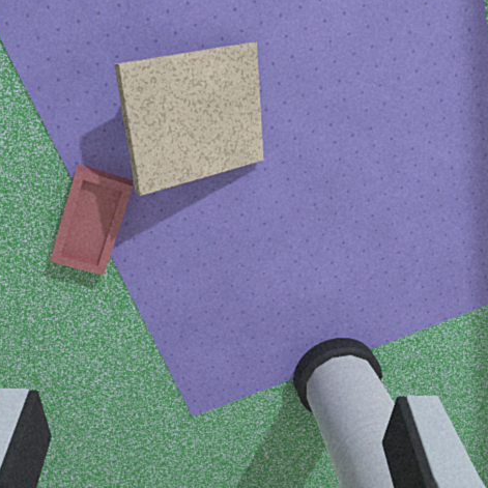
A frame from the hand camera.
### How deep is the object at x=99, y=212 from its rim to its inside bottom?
8 millimeters.

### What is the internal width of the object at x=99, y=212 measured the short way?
32 millimeters.

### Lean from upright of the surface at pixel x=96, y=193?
90°.

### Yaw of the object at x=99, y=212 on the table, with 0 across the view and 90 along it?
68°.

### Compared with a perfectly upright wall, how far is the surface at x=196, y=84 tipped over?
65°.

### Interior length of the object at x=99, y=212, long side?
71 millimeters.

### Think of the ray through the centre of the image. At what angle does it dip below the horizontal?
63°.

